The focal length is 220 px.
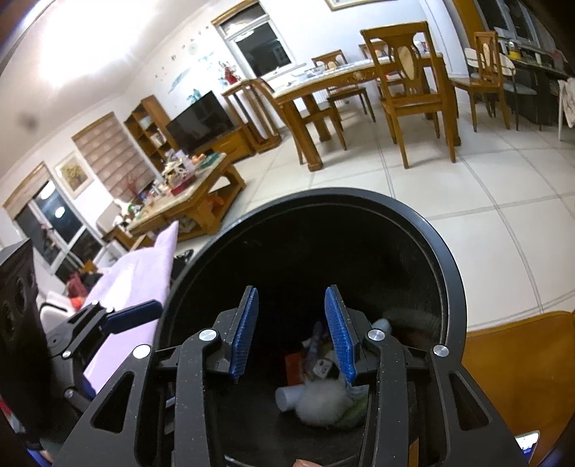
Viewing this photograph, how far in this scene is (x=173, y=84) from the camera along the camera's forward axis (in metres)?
2.77

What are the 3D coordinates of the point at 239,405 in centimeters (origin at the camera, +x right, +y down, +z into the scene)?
(-7.0, 23.1, 24.4)

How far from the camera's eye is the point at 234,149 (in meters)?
3.08

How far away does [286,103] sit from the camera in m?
1.50

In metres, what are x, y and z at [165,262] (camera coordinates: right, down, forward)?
(-0.185, 0.032, 0.297)

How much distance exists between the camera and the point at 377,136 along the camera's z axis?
6.321 feet

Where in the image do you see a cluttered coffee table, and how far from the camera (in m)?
(181,197), 1.652 m

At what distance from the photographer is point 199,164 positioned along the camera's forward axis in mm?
1947

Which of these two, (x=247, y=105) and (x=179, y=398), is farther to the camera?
(x=247, y=105)

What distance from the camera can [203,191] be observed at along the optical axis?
1767mm

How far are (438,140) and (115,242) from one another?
397.5 centimetres

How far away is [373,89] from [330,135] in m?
1.10

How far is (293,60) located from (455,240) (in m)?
3.10

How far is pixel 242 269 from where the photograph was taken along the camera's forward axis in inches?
10.91

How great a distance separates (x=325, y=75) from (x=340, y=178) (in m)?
0.82

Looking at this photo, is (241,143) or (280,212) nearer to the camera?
(280,212)

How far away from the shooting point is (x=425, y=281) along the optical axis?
0.15 metres

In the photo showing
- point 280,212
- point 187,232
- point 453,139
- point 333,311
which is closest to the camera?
point 333,311
